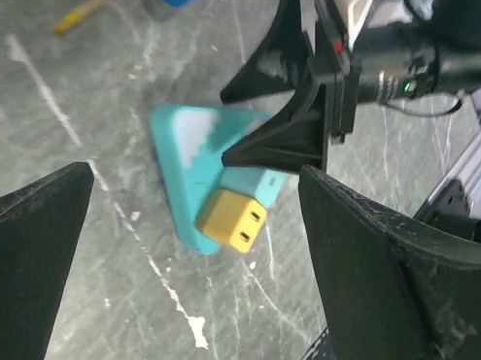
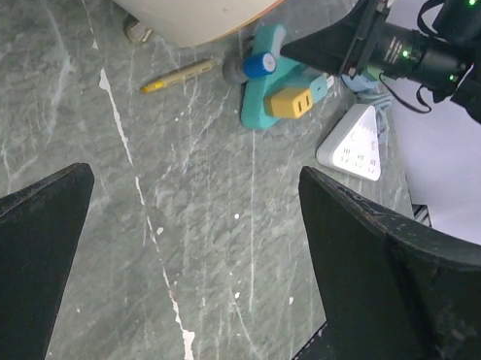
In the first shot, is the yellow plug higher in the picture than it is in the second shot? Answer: No
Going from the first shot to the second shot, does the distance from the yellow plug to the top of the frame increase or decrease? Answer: Decrease
